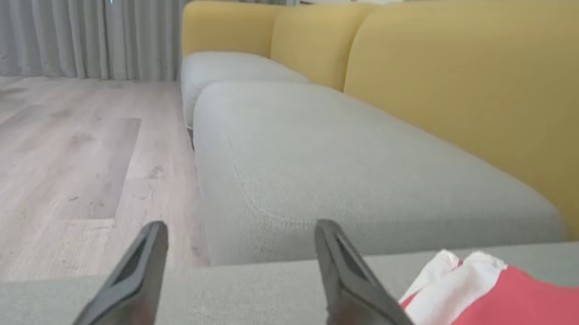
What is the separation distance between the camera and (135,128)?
189.3 cm

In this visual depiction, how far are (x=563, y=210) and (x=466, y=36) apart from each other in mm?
480

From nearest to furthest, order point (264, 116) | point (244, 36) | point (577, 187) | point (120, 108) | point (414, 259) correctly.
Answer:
point (414, 259) → point (577, 187) → point (264, 116) → point (120, 108) → point (244, 36)

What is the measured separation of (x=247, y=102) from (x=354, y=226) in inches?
24.85

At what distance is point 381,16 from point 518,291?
1.300 metres

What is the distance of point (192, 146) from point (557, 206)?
138.0 centimetres

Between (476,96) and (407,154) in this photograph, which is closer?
(407,154)

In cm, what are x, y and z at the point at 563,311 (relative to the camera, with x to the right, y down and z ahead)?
(17.6, 9.7, 25.2)

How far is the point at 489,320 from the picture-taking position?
251 millimetres

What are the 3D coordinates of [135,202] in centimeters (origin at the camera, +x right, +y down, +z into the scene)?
(-49.8, 12.8, 116.3)

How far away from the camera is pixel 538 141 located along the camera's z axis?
0.772m

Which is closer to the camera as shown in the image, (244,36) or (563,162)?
(563,162)

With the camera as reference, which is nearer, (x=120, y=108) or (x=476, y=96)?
(x=476, y=96)

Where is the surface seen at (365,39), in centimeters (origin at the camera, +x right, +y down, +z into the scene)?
(27.2, -44.7, 147.0)

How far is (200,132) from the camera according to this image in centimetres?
112.9

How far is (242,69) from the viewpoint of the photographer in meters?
1.749

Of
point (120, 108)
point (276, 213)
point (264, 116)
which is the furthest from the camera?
point (120, 108)

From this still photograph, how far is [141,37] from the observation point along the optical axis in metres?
3.142

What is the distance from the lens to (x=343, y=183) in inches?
23.44

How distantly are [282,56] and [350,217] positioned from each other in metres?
1.930

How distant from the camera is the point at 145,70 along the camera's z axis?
3.232 m

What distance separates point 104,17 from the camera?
301.9 cm

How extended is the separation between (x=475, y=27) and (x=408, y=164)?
0.490m
